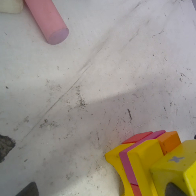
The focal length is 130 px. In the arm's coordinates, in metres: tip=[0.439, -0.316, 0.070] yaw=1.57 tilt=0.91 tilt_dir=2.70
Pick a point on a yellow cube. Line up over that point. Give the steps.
Yellow cube: pixel (192, 172)
Going straight down, the gripper lands at: (77, 183)
Gap right in the picture ≈ 0.047 m
Gap up in the picture ≈ 0.012 m
Picture right, in the arm's axes = (cos(yaw), sin(yaw)) = (cos(1.57), sin(1.57)) = (0.001, 1.000)
Picture up, in the arm's axes = (-sin(yaw), cos(yaw)) = (-1.000, 0.001)
Move = gap right × picture right + gap up × picture up = 0.047 × (0.001, 1.000) + 0.012 × (-1.000, 0.001) = (-0.012, 0.047) m
Goal = tip + move = (0.439, -0.316) + (-0.012, 0.047) = (0.427, -0.269) m
Distance to move = √((-0.012)² + 0.047²) = 0.049 m
Lined up already (within 0.02 m)? 0.049 ≥ 0.02, so no
